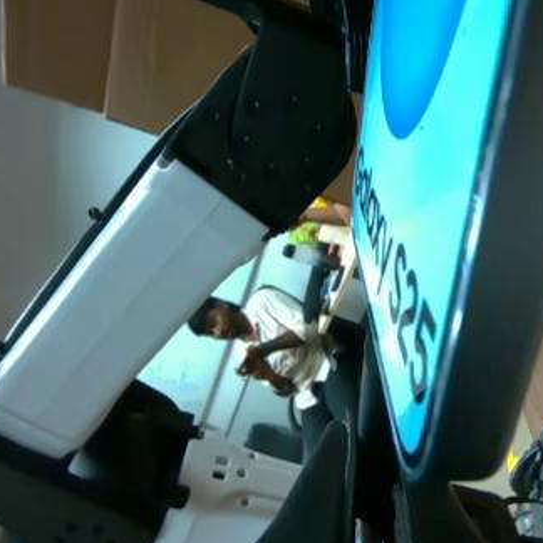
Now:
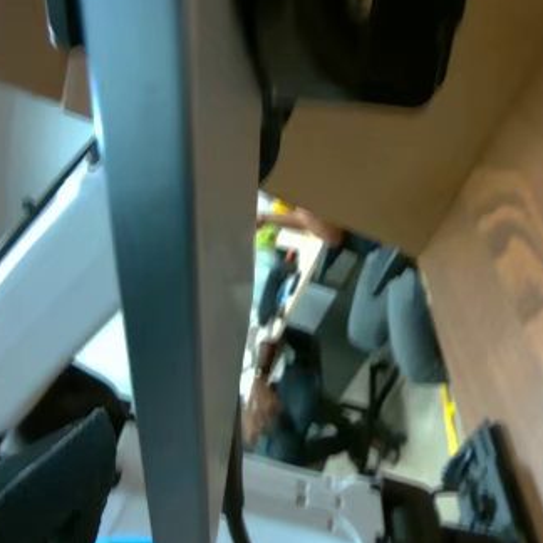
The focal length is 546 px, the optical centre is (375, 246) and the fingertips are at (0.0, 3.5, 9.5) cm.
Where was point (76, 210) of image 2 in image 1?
[146, 209]
